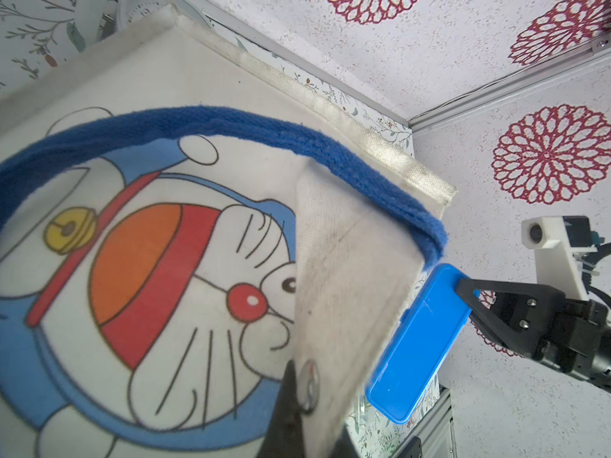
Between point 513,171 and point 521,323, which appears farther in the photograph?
point 513,171

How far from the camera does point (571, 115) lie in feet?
1.802

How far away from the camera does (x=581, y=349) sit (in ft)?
0.707

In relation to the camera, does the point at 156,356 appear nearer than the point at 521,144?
Yes

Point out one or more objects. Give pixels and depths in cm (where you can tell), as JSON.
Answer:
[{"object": "blue case", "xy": [413, 348], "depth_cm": 25.8}, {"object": "canvas bag", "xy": [167, 75]}]

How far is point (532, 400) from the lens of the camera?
598 mm

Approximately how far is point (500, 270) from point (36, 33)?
0.889 m

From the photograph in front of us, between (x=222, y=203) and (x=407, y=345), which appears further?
(x=407, y=345)

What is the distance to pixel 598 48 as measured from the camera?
49.5cm

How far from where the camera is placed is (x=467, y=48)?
1.665 ft

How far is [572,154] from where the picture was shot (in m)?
0.551

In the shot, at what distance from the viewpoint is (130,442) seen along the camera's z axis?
0.087 meters

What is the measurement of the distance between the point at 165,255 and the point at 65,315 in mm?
38

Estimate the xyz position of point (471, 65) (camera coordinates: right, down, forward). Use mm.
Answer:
(369, -340, 559)

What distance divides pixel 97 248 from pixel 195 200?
0.043 meters

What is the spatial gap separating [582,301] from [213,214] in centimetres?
32.2

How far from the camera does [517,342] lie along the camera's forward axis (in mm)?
238

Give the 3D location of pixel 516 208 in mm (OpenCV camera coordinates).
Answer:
(521, -47, 621)
